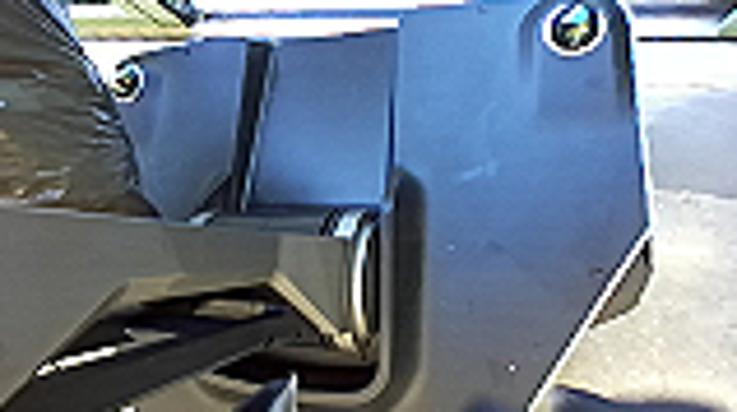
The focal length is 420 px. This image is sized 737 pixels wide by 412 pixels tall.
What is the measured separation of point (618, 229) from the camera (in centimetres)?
36.5

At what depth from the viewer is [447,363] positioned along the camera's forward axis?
0.377 m

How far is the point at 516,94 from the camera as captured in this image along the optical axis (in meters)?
0.419

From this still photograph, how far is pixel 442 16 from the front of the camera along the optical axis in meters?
0.461

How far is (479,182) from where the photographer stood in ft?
1.336

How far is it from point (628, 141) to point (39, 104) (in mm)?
456

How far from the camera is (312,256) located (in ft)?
0.987

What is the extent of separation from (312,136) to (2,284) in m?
0.419

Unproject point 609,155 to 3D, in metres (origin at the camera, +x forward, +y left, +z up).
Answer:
(0.382, -0.219, 0.047)

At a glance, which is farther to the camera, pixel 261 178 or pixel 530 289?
pixel 261 178

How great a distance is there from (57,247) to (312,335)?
0.726ft

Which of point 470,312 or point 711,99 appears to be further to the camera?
point 711,99

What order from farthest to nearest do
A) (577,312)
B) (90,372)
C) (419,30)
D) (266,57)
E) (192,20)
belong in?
1. (192,20)
2. (266,57)
3. (419,30)
4. (577,312)
5. (90,372)

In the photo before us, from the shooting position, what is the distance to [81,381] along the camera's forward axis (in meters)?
0.158

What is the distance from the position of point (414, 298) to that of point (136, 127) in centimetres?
43.9

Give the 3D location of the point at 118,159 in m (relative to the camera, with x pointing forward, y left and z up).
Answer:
(0.301, 0.181, 0.034)

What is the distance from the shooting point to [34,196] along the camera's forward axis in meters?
0.267

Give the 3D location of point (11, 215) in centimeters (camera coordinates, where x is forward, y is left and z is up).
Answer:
(11.9, 10.3, -0.3)

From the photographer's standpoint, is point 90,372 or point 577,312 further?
point 577,312

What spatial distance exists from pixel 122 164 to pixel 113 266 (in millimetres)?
185

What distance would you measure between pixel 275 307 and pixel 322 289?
0.036m

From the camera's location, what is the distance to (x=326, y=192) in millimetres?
485

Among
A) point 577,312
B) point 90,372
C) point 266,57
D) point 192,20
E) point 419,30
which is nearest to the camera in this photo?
point 90,372
